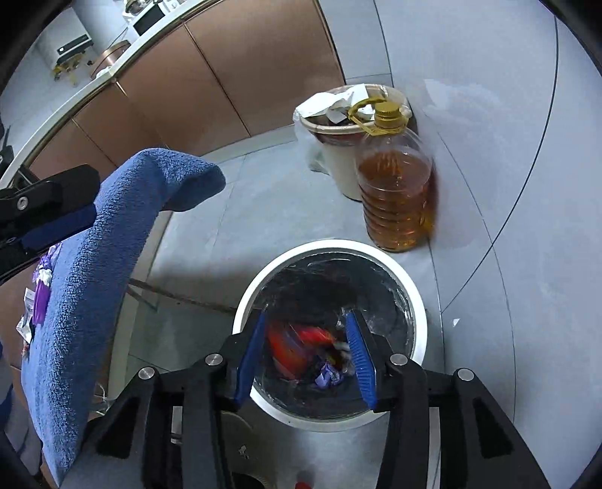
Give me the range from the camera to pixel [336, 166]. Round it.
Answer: 58cm.
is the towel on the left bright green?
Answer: no, the towel is blue.
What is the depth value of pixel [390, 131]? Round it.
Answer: 32cm.
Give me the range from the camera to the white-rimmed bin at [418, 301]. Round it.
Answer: 24cm.
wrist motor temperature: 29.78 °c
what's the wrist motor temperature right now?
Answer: the wrist motor is at 29.78 °c.
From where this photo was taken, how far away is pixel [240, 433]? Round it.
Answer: 43cm.
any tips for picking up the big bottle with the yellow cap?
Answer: keep it upright and grip it firmly
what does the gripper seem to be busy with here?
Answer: it looks like it's dropping rubbish into a lined bin.
